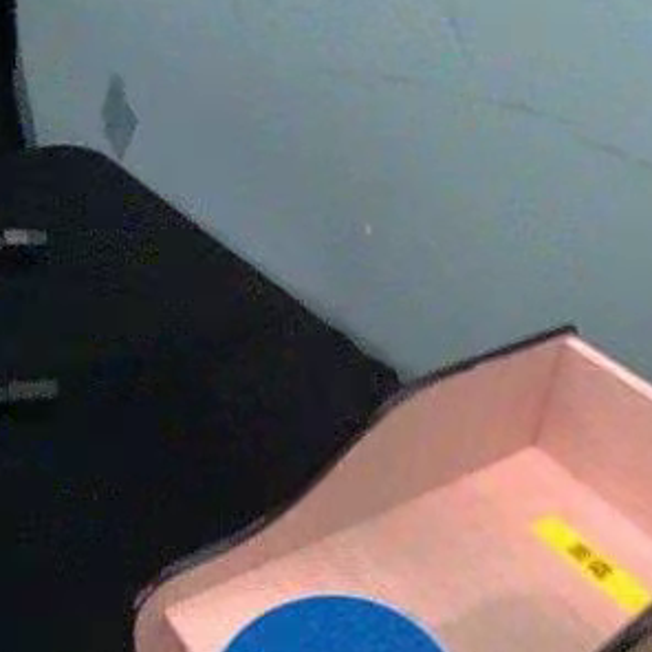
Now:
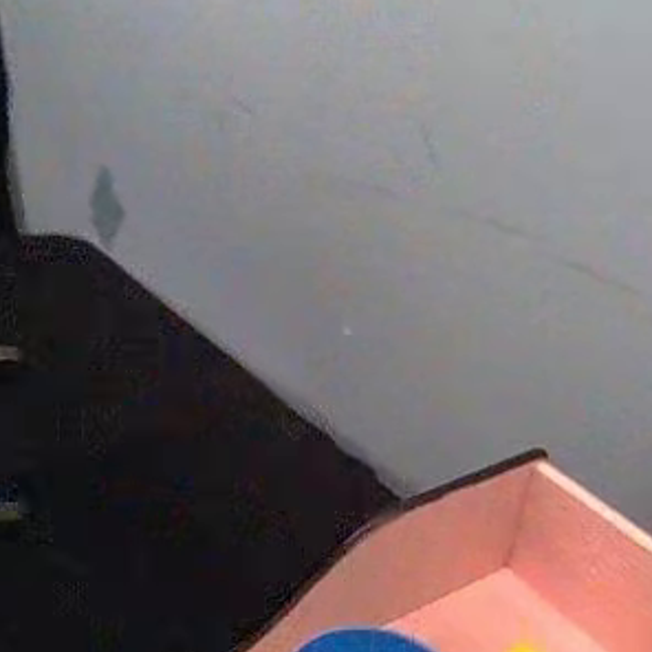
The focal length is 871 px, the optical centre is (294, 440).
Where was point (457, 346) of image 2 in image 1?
[481, 238]
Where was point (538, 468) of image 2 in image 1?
[568, 342]
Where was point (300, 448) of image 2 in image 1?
[320, 349]
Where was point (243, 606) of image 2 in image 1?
[268, 497]
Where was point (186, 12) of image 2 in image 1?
out of view
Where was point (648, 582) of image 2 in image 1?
out of view
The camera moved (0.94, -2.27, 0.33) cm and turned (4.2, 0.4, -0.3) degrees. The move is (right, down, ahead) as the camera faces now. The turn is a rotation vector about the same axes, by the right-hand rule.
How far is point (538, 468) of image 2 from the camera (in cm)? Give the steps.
Same point in image 1: (568, 342)
Lens distortion: small
Corrected for the turn = (568, 342) rotated by (-4.2, -0.4, 0.3) degrees = (560, 408)
Shift in y = 408 − 468 = -60 px
Pixels from centre = 408 − 440 = -32 px
Depth = (focal length × move down − pixels from centre × move ahead) ÷ shift = (871 × (-2.27) − (-32) × 0.33) ÷ (-60) = (-1977.17 − (-10.56)) ÷ (-60) = -1966.61 ÷ (-60) = 32.8 cm
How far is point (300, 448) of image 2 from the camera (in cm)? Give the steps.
Same point in image 1: (320, 349)
Lens distortion: small
Corrected for the turn = (320, 349) rotated by (-4.2, -0.4, 0.3) degrees = (314, 413)
Shift in y = 413 − 448 = -35 px
Pixels from centre = 413 − 440 = -27 px
Depth = (focal length × move down − pixels from centre × move ahead) ÷ shift = (871 × (-2.27) − (-27) × 0.33) ÷ (-35) = (-1977.17 − (-8.91)) ÷ (-35) = -1968.26 ÷ (-35) = 56.2 cm
